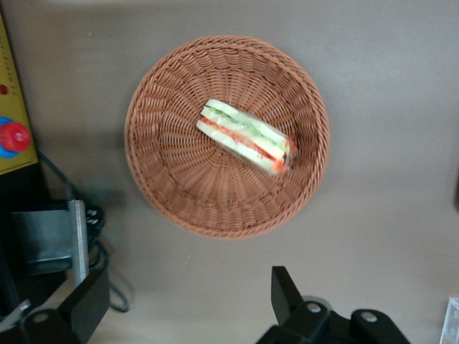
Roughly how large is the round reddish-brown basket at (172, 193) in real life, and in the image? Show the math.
Real size ≈ 29.0 cm
Opposite edges: (125, 137), (329, 137)
Size in the image = 329 - 125 = 204 px
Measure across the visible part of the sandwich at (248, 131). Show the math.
Real size ≈ 5.1 cm
Opposite edges: (236, 153), (256, 118)
Size in the image = √((256 - 236)² + (153 - 118)²) = 40 px
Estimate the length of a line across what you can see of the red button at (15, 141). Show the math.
Real size ≈ 4.4 cm
Opposite edges: (15, 122), (15, 153)
Size in the image = 153 - 122 = 31 px
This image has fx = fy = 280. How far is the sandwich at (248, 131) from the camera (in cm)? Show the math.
Distance = focal length × real size / size in the image = 280 × 5.1 / 40 = 35.7 cm
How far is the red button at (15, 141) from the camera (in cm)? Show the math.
Distance = focal length × real size / size in the image = 280 × 4.4 / 31 = 39.7 cm
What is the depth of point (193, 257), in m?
0.516
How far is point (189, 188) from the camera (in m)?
0.462
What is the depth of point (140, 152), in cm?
41.7
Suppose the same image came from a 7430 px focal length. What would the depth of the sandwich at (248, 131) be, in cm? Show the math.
Distance = focal length × real size / size in the image = 7430 × 5.1 / 40 = 947.3 cm
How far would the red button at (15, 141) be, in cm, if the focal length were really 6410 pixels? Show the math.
Distance = focal length × real size / size in the image = 6410 × 4.4 / 31 = 909.8 cm
